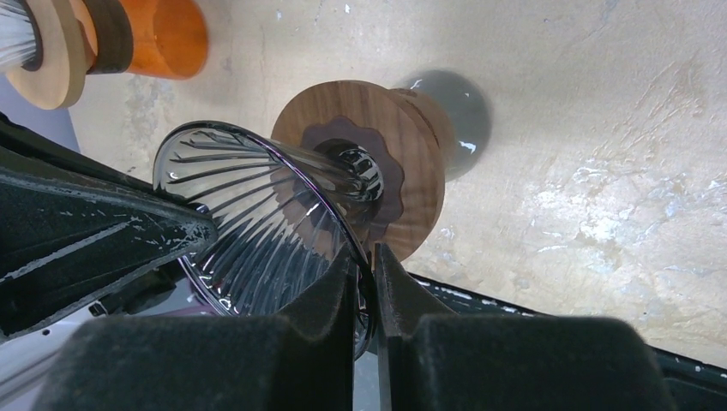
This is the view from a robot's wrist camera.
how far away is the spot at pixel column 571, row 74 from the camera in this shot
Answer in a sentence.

From the viewpoint of this photo, the spot at pixel column 571, row 74 is 24.9 cm away.

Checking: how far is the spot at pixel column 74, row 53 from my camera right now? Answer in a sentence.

The spot at pixel column 74, row 53 is at a depth of 26.7 cm.

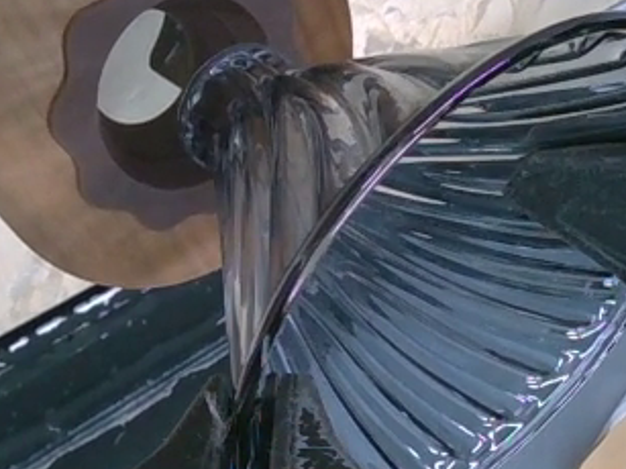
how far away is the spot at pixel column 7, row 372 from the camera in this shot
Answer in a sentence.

From the viewpoint of this photo, the spot at pixel column 7, row 372 is 36.9 cm away.

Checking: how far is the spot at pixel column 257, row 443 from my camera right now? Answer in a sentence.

The spot at pixel column 257, row 443 is at a depth of 11.7 cm.

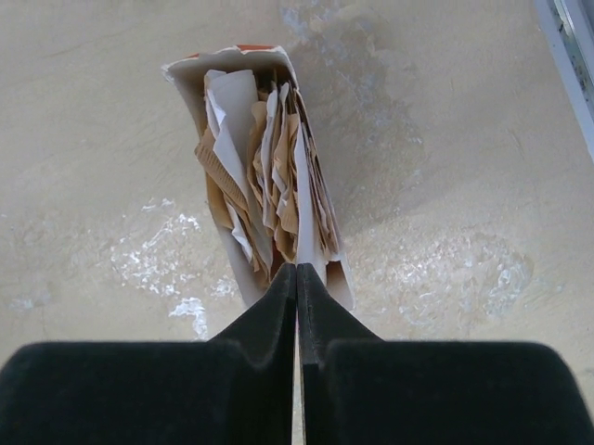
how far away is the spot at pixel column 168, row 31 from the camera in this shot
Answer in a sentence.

From the viewpoint of this photo, the spot at pixel column 168, row 31 is 30.8 cm away.

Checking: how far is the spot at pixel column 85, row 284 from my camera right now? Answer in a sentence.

The spot at pixel column 85, row 284 is at a depth of 36.0 cm.

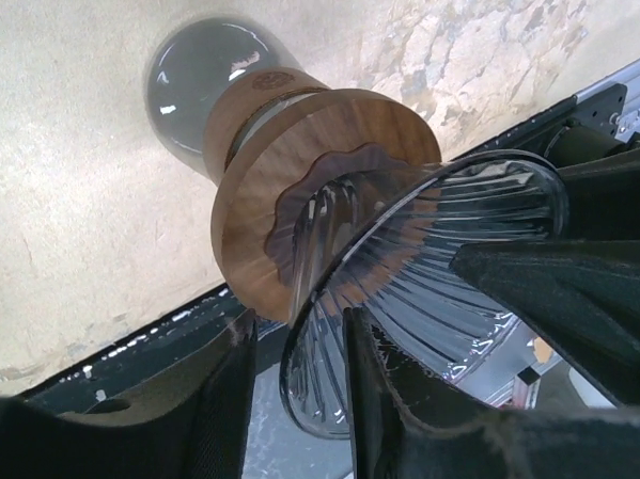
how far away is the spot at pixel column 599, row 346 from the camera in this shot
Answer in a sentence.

From the viewpoint of this photo, the spot at pixel column 599, row 346 is 14.5 cm away.

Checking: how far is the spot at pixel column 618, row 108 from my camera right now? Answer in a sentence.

The spot at pixel column 618, row 108 is at a depth of 48.5 cm.

